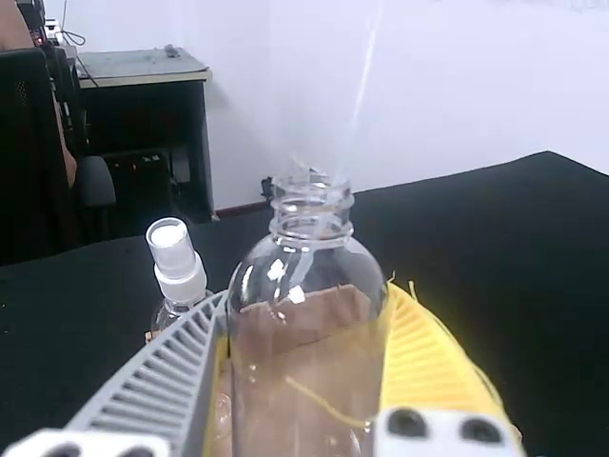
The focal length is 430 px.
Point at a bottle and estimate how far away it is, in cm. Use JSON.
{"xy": [307, 295], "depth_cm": 10.4}
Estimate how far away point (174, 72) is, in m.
1.603
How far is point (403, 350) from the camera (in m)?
0.101
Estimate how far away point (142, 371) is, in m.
0.090
